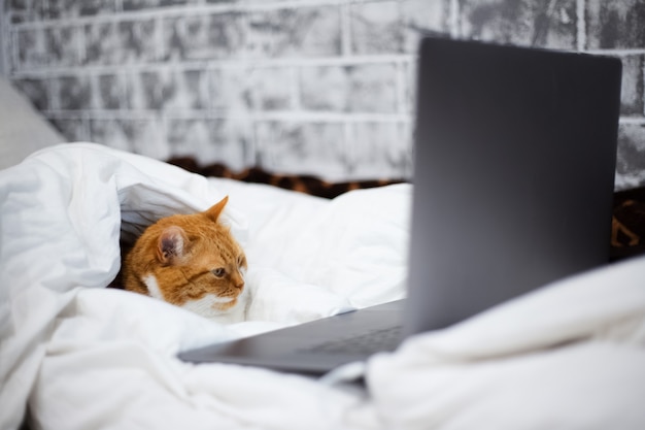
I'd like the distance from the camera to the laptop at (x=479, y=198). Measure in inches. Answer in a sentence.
Seen from the camera, the laptop at (x=479, y=198) lies at a depth of 35.6 inches.
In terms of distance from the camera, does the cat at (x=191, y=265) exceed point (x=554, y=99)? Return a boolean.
True
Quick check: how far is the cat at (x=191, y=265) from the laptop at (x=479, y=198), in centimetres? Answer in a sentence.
The straight-line distance between the cat at (x=191, y=265) and the laptop at (x=479, y=198) is 41.0 centimetres.
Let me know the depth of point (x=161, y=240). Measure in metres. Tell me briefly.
Point (x=161, y=240) appears at a camera distance of 1.180 metres.
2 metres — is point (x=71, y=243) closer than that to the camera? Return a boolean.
True
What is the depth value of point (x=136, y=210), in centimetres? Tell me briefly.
Point (x=136, y=210) is at a depth of 127.4 centimetres.
